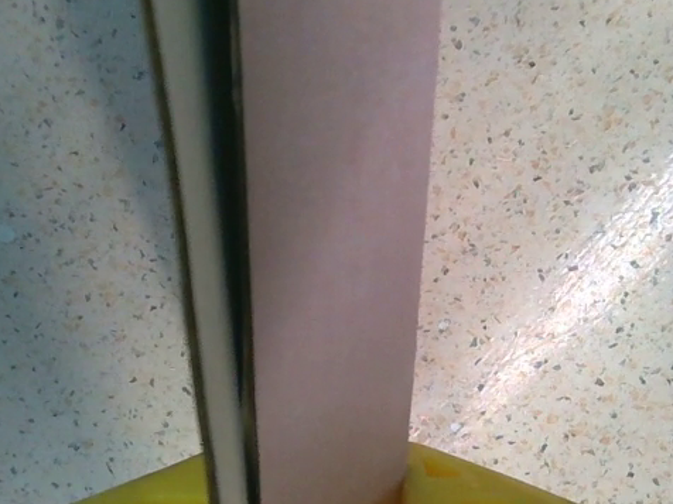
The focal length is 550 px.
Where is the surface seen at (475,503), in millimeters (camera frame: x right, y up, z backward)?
(18, -32, -69)

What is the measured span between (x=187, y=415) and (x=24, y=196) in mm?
107

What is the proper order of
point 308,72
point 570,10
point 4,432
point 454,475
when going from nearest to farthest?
point 308,72, point 454,475, point 570,10, point 4,432

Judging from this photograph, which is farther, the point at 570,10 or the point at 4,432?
the point at 4,432

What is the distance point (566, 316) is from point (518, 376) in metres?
0.029

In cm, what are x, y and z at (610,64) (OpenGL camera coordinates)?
(9.7, 6.7, -19.9)

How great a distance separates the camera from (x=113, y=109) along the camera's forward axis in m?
0.206

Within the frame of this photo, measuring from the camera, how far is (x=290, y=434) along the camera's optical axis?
63mm

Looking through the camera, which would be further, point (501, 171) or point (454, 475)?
point (501, 171)

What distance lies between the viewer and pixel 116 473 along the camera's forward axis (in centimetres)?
22.1

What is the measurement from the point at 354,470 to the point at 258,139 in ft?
0.143

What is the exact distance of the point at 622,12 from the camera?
7.77 inches

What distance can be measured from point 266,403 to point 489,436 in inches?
6.99

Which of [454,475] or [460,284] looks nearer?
[454,475]

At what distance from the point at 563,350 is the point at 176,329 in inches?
5.90

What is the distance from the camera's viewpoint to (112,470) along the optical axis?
8.71 inches

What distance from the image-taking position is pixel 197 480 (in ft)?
0.238

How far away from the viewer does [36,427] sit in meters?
0.220

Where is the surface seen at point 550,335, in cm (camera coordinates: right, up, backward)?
(8.1, -3.2, -21.0)

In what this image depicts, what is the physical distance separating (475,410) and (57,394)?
16.8cm

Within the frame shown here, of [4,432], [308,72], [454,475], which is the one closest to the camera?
[308,72]

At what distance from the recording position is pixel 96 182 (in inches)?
8.24

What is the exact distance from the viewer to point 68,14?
203 mm
